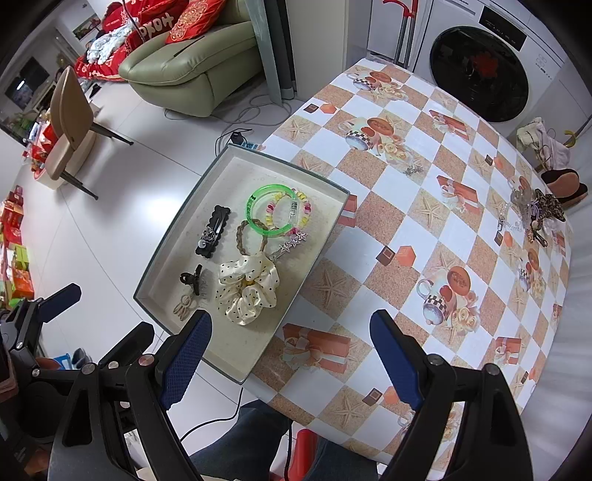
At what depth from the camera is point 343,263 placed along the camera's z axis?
30.9 cm

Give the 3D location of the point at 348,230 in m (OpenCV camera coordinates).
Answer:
(0.084, -0.032, 0.318)

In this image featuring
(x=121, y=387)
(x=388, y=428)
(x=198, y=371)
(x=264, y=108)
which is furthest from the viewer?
(x=264, y=108)

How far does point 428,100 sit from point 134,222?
1.33m

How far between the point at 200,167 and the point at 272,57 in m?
0.65

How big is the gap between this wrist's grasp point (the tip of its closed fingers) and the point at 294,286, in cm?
17.4

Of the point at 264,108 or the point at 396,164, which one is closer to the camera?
the point at 396,164

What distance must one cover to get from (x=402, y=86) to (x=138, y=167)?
1397 mm

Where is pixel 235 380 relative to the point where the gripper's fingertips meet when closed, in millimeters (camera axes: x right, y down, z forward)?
(-70, 124, 119)

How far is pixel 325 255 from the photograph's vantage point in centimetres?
31.4

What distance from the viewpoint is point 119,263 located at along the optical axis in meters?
0.98

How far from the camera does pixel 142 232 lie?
995mm

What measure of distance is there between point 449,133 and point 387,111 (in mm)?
140

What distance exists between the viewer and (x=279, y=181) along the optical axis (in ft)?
1.12

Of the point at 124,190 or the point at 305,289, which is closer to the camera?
the point at 305,289

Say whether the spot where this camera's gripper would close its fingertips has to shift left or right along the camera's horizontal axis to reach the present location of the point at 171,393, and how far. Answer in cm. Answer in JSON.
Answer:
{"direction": "left", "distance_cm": 4.7}

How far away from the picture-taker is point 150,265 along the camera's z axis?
0.30 metres

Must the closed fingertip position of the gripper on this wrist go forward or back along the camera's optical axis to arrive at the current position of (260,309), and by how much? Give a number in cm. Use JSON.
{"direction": "forward", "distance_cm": 15.5}

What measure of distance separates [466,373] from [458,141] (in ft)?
1.55

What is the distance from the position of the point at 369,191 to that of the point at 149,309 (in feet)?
1.25

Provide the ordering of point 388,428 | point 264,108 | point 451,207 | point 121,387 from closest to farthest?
point 121,387 < point 388,428 < point 451,207 < point 264,108

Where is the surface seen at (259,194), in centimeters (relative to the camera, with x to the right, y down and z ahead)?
(-4.4, -8.5, 32.1)

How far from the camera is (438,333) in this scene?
271mm

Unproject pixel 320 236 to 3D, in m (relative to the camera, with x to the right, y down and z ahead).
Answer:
(0.043, -0.023, 0.317)

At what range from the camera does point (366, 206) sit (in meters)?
0.32

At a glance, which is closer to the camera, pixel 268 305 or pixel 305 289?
pixel 268 305

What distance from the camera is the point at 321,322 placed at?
0.969 ft
